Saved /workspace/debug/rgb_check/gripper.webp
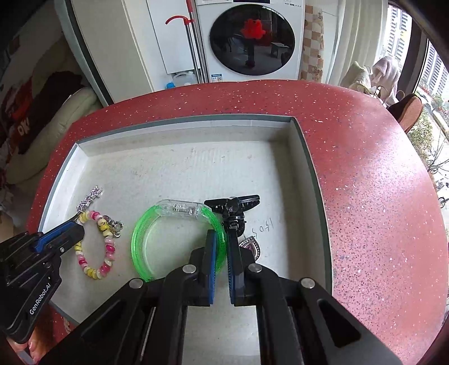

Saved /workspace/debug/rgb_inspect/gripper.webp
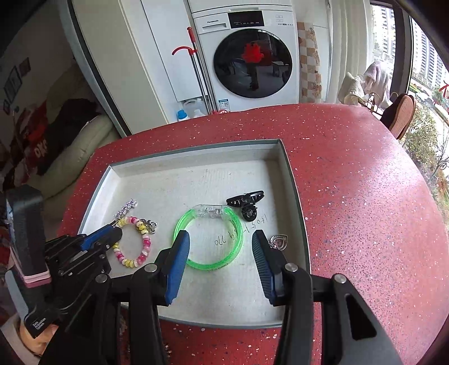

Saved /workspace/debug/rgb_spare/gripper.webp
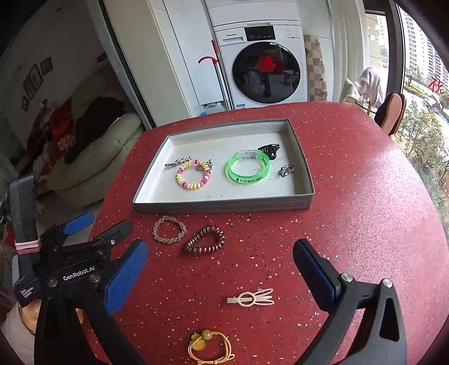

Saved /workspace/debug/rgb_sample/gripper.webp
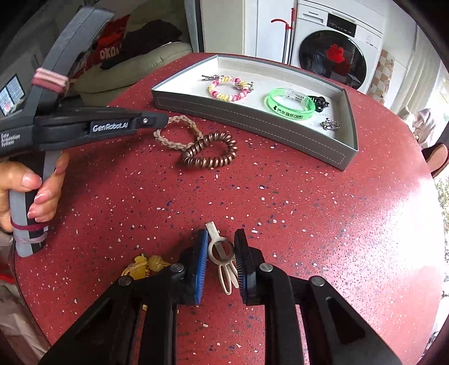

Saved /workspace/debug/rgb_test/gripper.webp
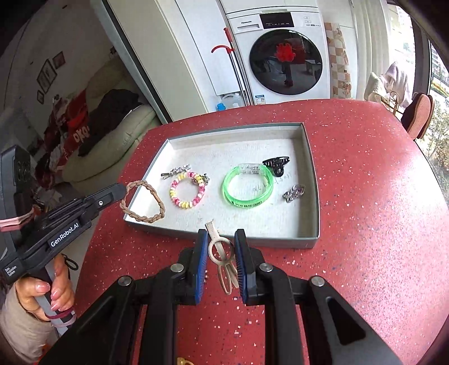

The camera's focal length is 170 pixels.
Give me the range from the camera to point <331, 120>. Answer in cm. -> Approximately 29.6 cm.
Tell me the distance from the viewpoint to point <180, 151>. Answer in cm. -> Approximately 38.1 cm.
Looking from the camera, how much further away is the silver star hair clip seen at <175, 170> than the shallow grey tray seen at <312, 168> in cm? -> Approximately 12.0 cm.
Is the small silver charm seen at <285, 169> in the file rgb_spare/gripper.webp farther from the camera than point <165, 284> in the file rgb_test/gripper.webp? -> Yes.
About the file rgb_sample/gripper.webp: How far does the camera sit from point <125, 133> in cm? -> Approximately 10.8 cm.
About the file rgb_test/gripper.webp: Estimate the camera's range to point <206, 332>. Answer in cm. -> Approximately 15.7 cm.
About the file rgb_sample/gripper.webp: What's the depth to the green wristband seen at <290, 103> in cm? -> Approximately 23.4 cm.
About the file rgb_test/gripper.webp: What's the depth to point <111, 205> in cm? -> Approximately 36.4 cm.
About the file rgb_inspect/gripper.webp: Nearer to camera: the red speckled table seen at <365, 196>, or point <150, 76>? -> The red speckled table seen at <365, 196>.
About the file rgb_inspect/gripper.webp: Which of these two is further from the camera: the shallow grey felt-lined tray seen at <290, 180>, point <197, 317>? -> The shallow grey felt-lined tray seen at <290, 180>.
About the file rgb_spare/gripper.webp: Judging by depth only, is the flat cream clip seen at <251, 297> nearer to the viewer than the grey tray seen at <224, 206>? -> Yes.
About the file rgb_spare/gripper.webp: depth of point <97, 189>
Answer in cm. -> Approximately 101.4 cm.
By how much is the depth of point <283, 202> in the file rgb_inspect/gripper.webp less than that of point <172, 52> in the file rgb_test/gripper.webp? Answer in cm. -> 48.1 cm.
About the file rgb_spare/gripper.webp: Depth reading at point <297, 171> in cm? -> Approximately 27.3 cm.
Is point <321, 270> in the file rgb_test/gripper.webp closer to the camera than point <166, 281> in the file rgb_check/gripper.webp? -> No.
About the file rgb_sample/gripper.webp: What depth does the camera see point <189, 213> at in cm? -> Approximately 15.2 cm.
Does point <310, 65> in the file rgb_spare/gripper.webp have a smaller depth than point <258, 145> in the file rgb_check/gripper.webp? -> No.
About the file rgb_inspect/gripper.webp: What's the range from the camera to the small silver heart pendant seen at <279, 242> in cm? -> Approximately 16.4 cm.
